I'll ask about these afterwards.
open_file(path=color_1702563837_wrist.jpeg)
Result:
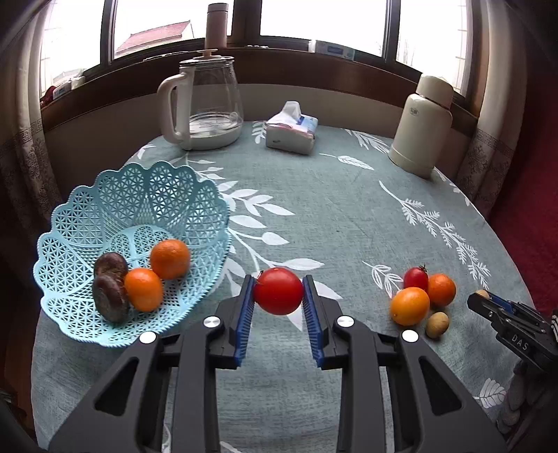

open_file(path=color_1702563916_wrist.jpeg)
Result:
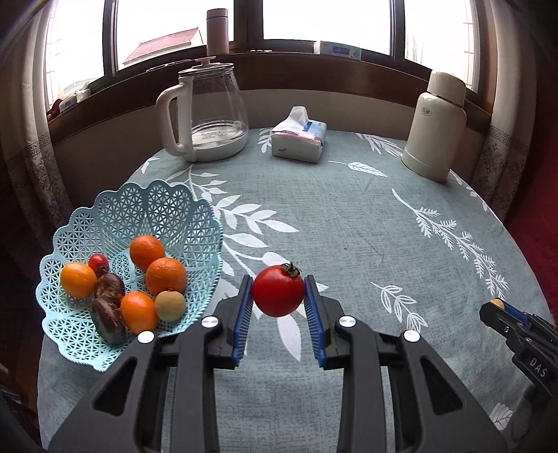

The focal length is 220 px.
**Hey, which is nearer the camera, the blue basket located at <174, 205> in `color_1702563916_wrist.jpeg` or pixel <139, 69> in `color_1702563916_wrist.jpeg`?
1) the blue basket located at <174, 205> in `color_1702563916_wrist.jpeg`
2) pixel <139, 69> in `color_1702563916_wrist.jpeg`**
1

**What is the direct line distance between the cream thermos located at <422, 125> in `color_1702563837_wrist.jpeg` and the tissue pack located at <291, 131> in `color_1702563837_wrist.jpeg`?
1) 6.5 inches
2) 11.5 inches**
2

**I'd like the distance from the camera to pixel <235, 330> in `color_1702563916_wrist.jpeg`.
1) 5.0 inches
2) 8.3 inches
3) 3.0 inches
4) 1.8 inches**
3

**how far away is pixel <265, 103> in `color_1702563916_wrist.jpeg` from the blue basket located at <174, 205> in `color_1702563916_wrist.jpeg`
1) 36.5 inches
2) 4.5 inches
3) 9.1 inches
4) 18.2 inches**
4

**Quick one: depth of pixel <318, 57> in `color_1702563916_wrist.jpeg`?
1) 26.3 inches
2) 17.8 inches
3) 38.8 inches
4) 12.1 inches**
2

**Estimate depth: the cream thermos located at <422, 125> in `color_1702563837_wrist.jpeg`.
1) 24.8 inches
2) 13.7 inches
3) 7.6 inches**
2

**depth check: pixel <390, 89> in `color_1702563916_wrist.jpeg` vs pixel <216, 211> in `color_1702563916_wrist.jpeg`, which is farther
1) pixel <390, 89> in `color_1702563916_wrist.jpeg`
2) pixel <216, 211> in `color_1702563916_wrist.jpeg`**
1

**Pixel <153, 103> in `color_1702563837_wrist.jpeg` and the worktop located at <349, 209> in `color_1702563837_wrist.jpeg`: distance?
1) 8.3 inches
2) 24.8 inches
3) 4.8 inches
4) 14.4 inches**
2

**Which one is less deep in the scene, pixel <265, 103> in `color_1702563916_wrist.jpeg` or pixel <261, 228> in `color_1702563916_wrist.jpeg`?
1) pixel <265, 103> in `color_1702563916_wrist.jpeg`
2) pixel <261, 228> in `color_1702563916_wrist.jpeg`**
2

